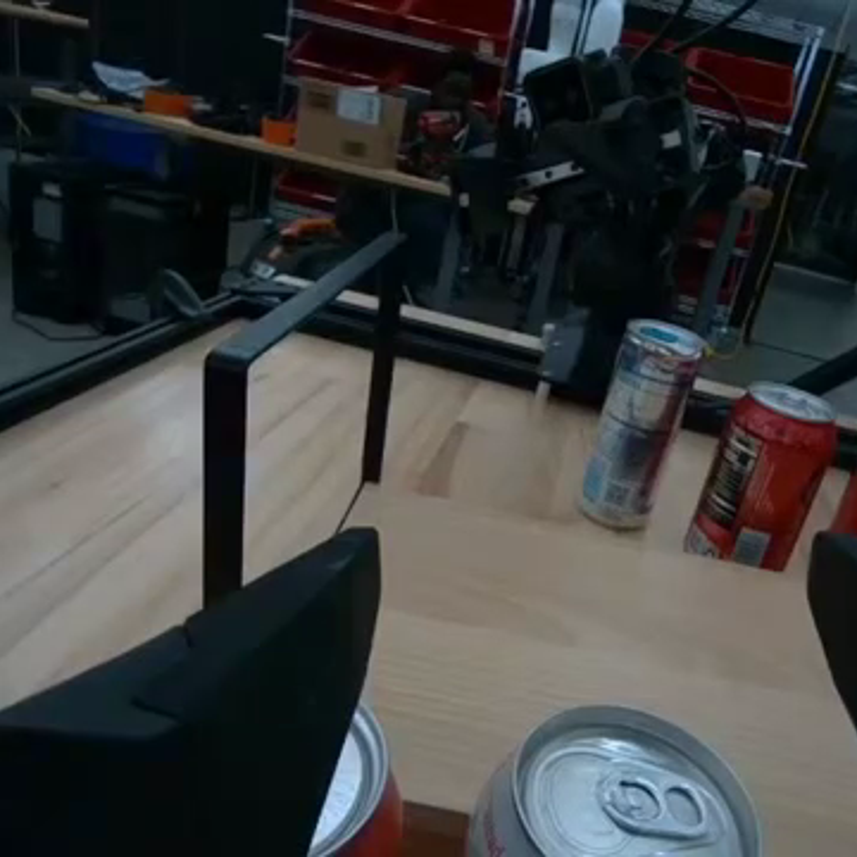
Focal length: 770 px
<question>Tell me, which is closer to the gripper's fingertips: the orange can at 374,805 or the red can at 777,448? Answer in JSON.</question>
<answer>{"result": "orange can"}</answer>
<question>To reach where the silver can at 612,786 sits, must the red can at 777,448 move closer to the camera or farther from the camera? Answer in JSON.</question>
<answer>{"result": "closer"}</answer>
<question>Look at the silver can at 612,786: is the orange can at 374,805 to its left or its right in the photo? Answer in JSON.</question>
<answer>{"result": "left"}</answer>
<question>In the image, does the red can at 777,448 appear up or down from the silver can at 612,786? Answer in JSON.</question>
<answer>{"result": "up"}</answer>
